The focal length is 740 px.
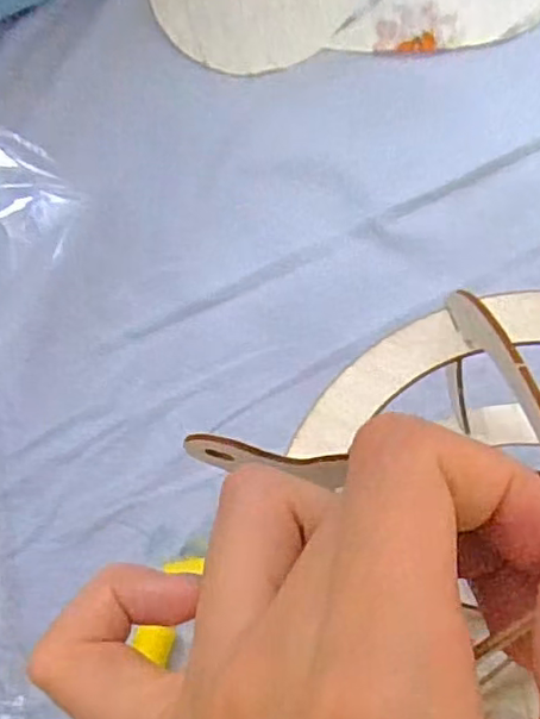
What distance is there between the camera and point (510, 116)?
0.36 meters

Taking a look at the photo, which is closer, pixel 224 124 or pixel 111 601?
pixel 111 601

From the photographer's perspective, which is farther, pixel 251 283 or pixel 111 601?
pixel 251 283

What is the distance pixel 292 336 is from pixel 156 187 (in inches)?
4.08

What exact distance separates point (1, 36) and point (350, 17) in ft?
0.59

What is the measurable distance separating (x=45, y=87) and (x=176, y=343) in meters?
0.15

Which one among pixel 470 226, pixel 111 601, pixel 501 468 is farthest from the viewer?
pixel 470 226

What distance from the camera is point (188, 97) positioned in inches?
15.21

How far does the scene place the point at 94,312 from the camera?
37.0 centimetres

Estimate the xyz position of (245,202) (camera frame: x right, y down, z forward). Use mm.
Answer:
(-12, -76, 371)

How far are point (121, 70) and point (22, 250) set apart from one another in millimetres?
106

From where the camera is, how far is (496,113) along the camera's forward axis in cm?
36.1

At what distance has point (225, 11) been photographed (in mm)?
391

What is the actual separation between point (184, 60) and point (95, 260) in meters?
0.11

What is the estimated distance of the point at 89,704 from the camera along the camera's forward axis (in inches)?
5.64

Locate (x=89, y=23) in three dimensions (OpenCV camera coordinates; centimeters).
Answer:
(-9.3, -17.2, 39.7)

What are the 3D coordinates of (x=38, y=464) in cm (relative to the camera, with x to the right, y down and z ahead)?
(-11.3, 5.2, 36.1)

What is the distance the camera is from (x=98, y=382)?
36.5 cm

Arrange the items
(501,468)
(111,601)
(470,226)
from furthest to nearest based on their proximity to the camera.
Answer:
(470,226)
(111,601)
(501,468)

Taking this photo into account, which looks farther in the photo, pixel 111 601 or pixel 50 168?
pixel 50 168

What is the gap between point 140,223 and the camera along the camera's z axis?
0.38 m

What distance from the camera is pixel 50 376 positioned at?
0.37m

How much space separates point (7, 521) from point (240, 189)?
199 millimetres
